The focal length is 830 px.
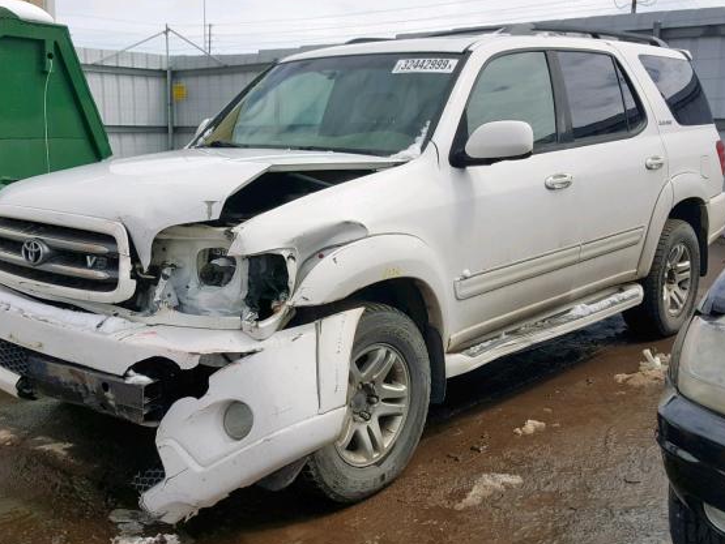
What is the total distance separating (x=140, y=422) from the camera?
2.90m

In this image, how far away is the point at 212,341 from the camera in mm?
2820

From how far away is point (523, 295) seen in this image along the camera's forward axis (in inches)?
164

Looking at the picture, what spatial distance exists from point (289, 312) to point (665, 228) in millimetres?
3388

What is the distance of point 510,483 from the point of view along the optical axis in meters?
3.54

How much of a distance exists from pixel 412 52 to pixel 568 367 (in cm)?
224

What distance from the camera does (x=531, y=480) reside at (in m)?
3.57

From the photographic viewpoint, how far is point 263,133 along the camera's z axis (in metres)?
4.35

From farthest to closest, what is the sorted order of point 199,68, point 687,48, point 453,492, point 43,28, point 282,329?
point 199,68 > point 687,48 > point 43,28 > point 453,492 > point 282,329

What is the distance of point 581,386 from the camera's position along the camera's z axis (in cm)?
484

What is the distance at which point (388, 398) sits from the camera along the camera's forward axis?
342 cm

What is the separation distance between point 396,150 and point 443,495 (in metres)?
1.52

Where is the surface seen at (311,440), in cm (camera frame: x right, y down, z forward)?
(-18, 58, 287)

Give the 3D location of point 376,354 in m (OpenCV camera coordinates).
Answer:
(0.06, 0.33, 3.30)

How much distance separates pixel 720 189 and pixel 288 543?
433 cm

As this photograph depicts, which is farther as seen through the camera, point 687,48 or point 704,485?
point 687,48

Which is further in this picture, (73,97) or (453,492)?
(73,97)

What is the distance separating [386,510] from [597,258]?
2.12 m

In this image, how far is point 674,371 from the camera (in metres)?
2.42

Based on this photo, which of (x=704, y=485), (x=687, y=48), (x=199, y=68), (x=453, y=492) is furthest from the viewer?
(x=199, y=68)

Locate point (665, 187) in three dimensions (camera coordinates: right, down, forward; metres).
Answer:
(1.89, -0.53, 5.19)

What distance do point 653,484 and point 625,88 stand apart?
102 inches

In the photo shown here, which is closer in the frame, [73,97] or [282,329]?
[282,329]
